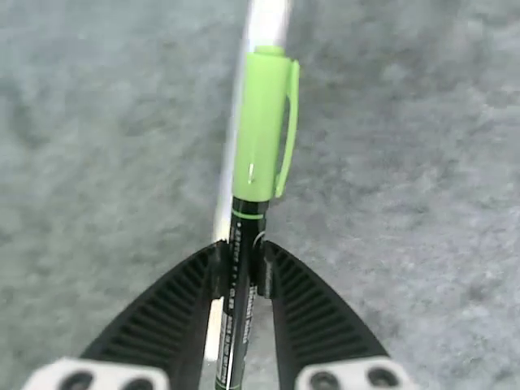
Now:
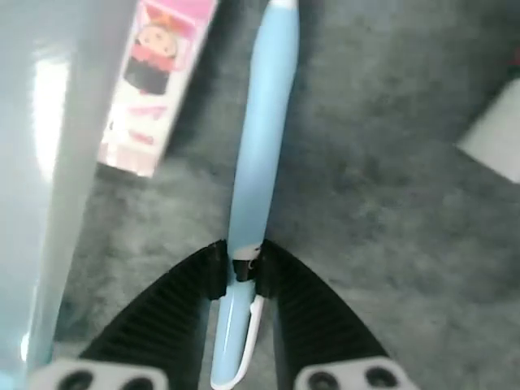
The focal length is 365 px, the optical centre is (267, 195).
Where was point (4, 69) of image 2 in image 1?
out of view
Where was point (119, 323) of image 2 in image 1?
on the gripper
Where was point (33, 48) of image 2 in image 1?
out of view
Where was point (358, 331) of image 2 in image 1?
on the gripper
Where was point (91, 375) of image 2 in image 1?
on the gripper
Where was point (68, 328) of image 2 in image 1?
out of view
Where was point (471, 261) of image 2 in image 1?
out of view
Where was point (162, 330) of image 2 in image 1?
on the gripper
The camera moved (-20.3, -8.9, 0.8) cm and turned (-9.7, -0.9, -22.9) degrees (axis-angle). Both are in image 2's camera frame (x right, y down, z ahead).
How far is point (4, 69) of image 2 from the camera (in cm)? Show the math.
Same point in image 1: out of view, so can't triangulate
Depth by eye ≈ 10.6 cm
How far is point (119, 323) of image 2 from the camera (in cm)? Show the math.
Same point in image 1: it moves with the camera, so can't triangulate
Depth by eye ≈ 8.8 cm
